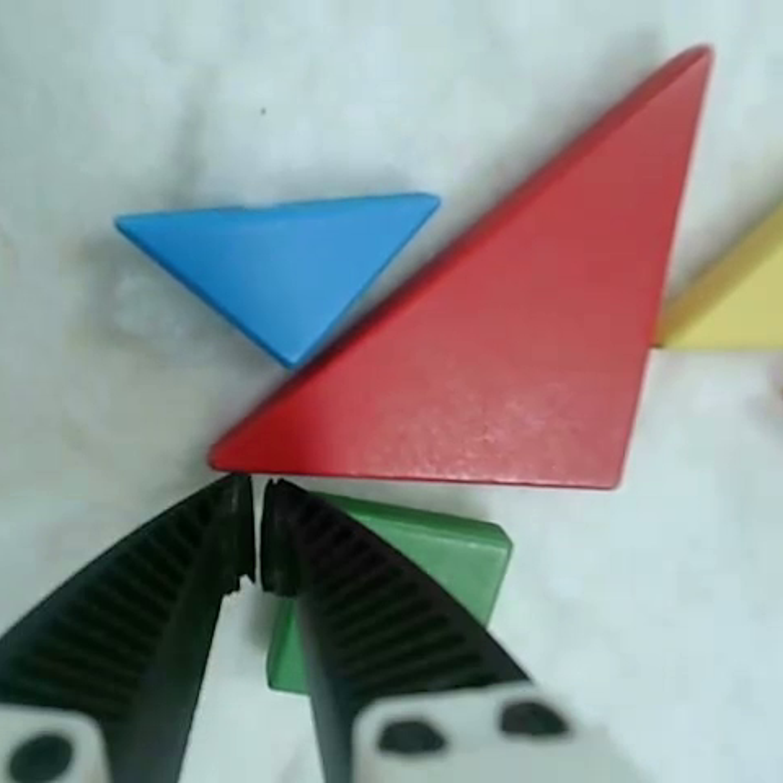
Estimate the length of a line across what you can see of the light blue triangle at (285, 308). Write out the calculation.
Real size ≈ 2.5 cm
Opposite edges: (277, 204), (290, 368)
Apparent size = √((290 − 277)² + (368 − 204)²) = 165 px
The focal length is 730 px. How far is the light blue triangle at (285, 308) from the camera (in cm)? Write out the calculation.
Distance = focal length × real size / apparent size = 730 × 2.5 / 165 = 11.1 cm
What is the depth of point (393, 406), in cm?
12.0
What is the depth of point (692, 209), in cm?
12.2
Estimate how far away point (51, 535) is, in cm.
12.8
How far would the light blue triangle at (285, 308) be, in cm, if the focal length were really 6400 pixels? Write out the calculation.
Distance = focal length × real size / apparent size = 6400 × 2.5 / 165 = 97.0 cm
